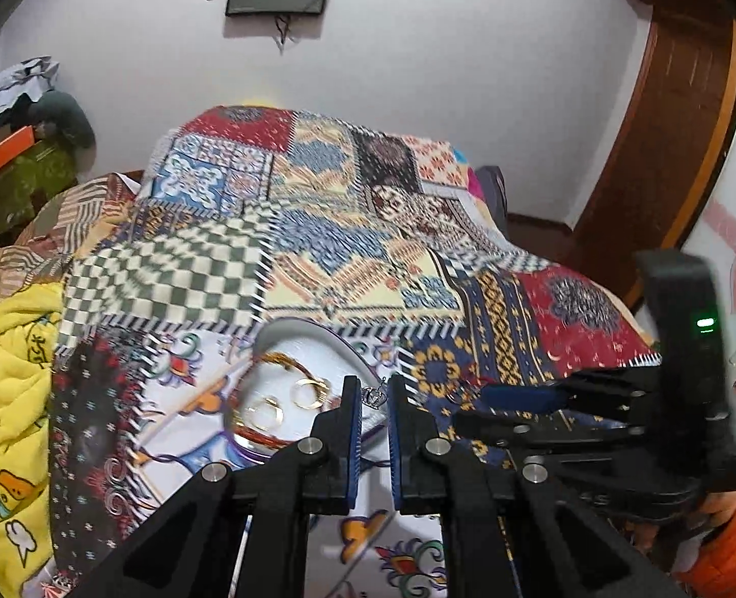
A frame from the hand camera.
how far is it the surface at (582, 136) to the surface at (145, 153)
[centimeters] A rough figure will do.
248

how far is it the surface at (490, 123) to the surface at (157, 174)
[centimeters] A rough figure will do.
156

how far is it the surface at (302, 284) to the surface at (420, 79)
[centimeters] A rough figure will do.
138

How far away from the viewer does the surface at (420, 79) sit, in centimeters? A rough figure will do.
117

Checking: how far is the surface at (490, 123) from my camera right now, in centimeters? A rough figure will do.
137

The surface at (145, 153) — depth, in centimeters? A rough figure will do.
111

